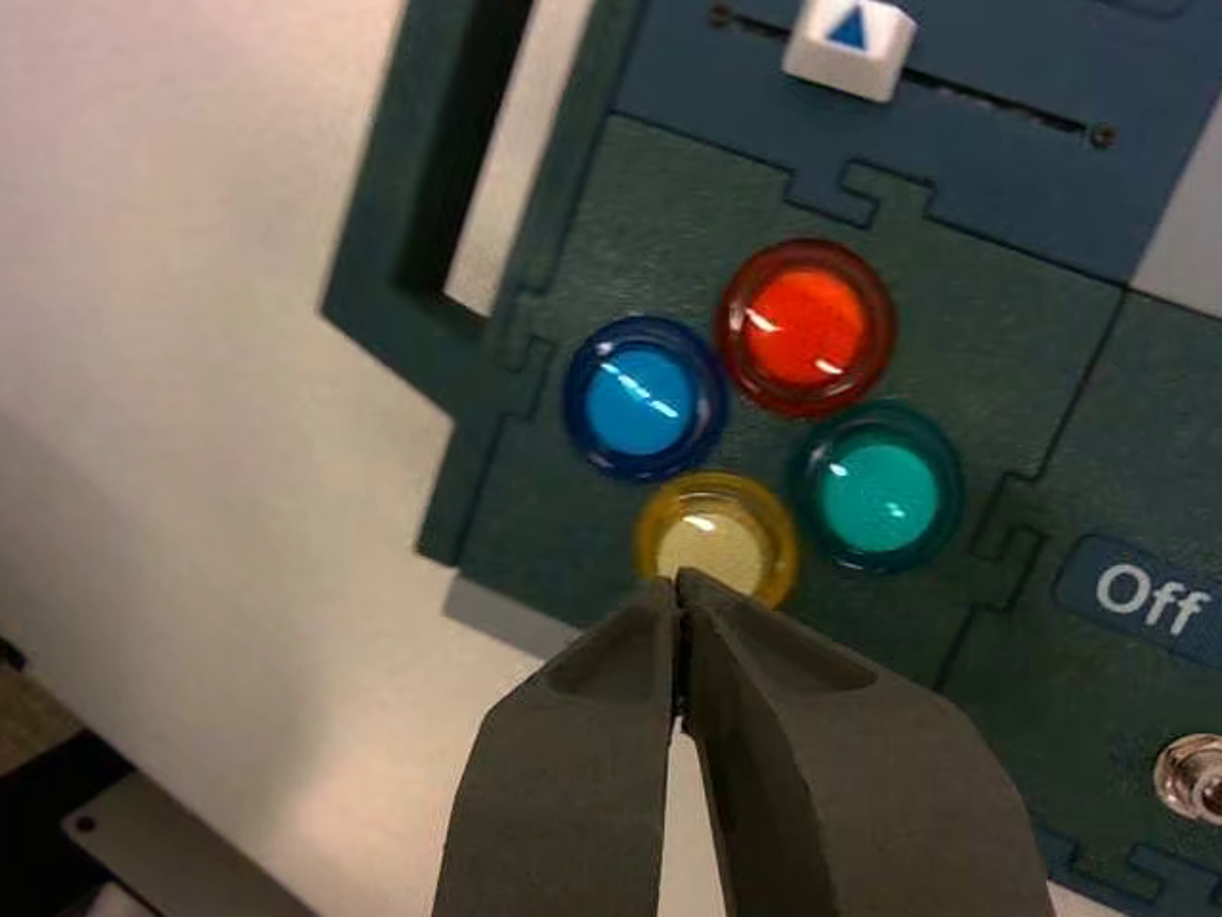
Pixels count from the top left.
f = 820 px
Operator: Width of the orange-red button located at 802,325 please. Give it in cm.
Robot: The orange-red button located at 802,325 measures 3 cm across.
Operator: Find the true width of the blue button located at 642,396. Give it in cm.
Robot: A gripper closing on the blue button located at 642,396 needs an opening of about 3 cm.
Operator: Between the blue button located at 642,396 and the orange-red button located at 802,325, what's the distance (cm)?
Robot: distance from the blue button located at 642,396 to the orange-red button located at 802,325 is roughly 3 cm
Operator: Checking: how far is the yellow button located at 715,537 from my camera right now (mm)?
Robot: The yellow button located at 715,537 is at a depth of 156 mm.
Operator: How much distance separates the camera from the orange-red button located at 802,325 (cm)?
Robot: The orange-red button located at 802,325 sits 15 cm from the camera.
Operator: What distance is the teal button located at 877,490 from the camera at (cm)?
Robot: From where the picture was taken, the teal button located at 877,490 is about 15 cm away.
